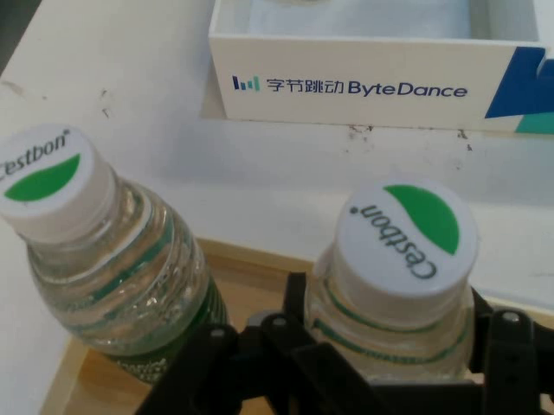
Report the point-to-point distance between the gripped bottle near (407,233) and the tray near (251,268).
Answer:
Best guess: 20.8 cm.
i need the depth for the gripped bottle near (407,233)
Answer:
Around 13.0 cm.
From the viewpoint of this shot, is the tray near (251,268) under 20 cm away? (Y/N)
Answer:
N
